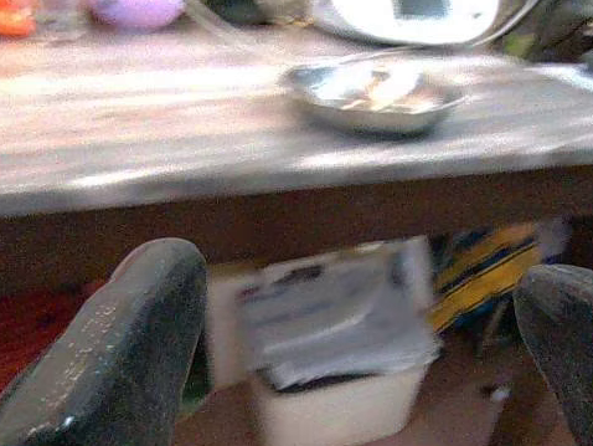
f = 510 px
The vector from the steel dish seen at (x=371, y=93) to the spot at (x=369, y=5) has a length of 313mm.
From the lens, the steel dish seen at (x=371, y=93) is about 490mm away.
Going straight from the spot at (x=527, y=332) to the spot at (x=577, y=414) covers 21mm.
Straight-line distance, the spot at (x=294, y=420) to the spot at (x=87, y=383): 908mm.
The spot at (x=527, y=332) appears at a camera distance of 97mm.
